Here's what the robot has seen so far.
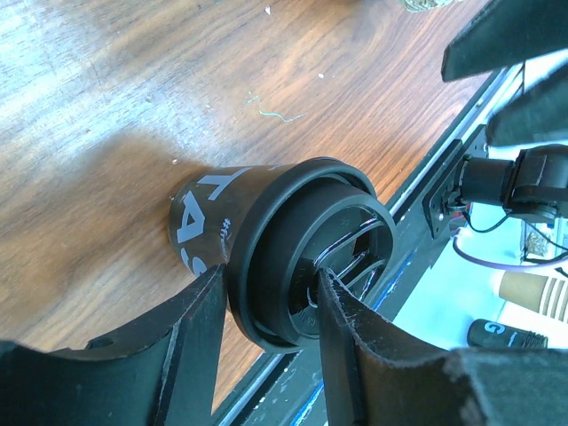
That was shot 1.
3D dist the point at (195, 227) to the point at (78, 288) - 73 millimeters
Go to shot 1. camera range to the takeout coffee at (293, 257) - 124 millimeters
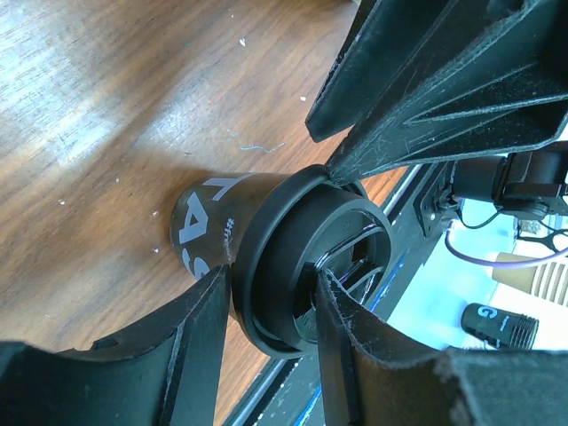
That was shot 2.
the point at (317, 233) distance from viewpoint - 128 millimeters
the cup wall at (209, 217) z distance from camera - 162 millimeters
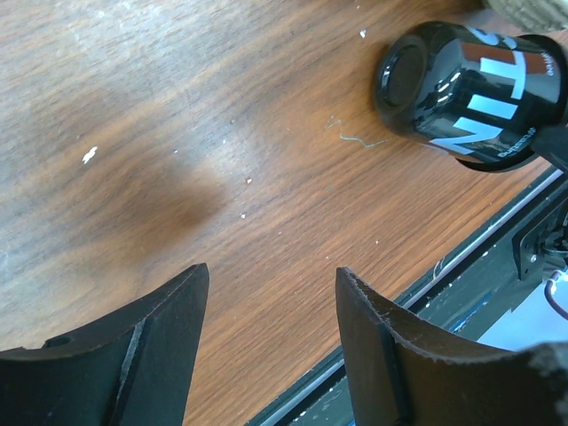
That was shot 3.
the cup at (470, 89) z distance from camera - 183 millimeters
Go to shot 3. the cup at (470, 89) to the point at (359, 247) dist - 135 millimeters
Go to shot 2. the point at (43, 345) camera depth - 170 millimeters
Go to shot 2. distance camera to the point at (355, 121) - 151 millimeters
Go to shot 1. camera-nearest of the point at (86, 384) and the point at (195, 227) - The point at (86, 384)
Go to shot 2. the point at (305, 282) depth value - 135 millimeters
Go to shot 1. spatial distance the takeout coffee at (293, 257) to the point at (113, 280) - 120 millimeters
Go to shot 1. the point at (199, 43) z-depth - 196 millimeters
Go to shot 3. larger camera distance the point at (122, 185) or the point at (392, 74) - The point at (392, 74)
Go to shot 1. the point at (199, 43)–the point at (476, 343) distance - 696 millimeters
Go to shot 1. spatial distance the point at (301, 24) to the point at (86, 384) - 259 millimeters
